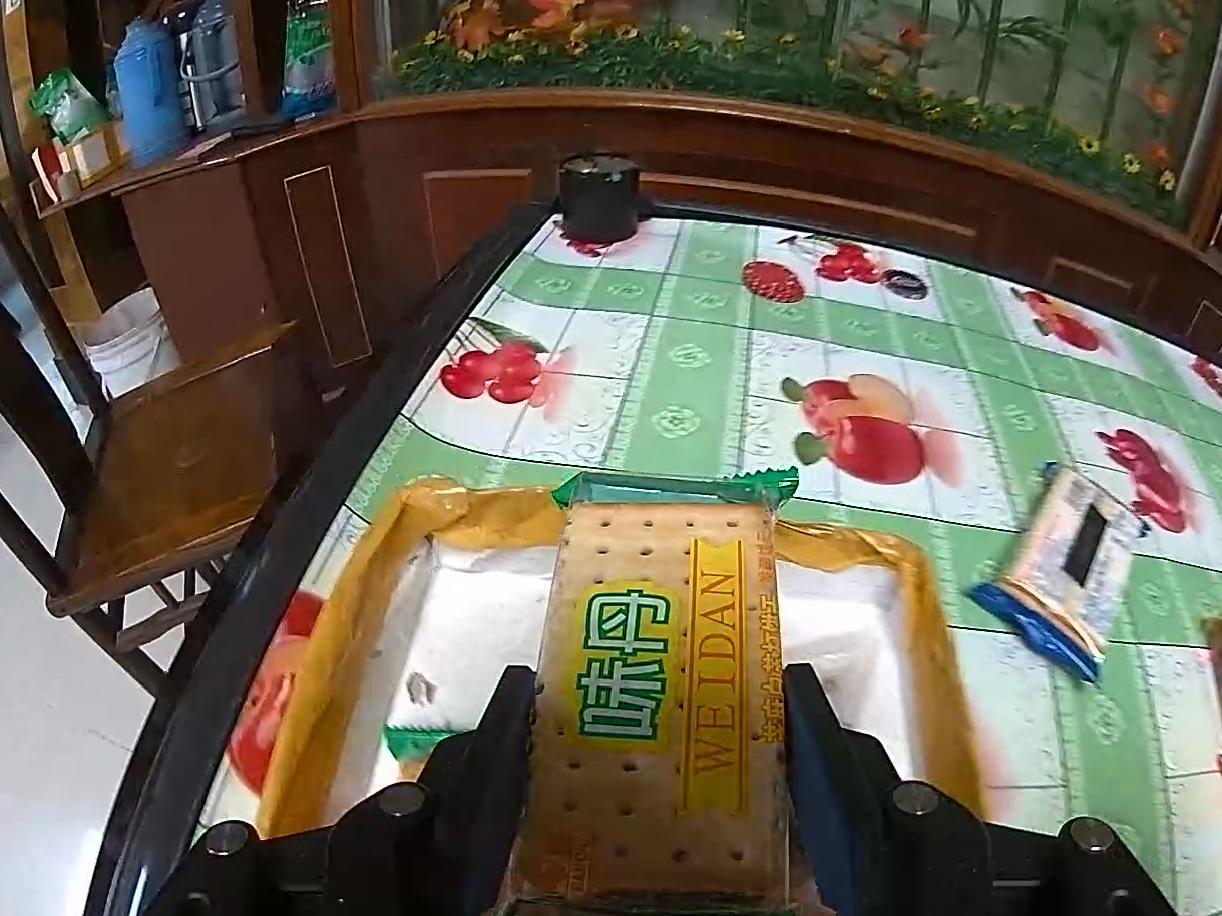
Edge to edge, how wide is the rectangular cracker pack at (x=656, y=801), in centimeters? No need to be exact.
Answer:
About 5 cm.
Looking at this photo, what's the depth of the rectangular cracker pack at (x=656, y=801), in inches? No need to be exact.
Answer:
The rectangular cracker pack at (x=656, y=801) sits about 4 in away.
